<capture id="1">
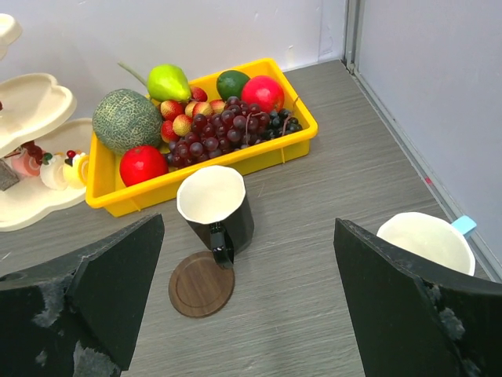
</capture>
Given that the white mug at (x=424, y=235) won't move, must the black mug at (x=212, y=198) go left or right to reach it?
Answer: Right
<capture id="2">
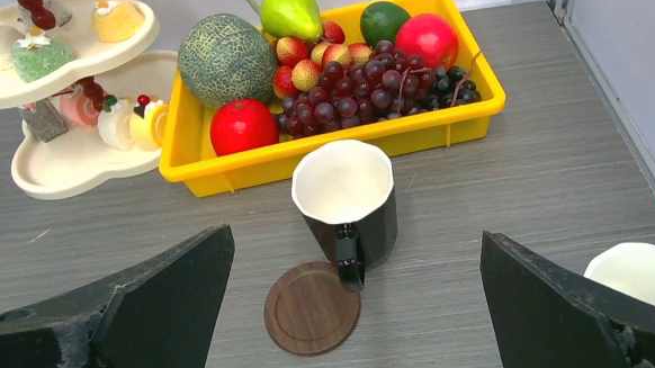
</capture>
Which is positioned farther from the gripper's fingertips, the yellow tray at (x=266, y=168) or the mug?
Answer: The yellow tray
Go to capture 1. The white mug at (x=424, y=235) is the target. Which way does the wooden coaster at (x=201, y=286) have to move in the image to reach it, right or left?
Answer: Right
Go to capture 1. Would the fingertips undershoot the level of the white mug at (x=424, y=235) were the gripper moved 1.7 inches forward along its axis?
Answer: Yes
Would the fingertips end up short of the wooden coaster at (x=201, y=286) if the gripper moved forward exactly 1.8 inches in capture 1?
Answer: Yes
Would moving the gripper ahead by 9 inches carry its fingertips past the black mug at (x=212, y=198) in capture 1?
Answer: Yes
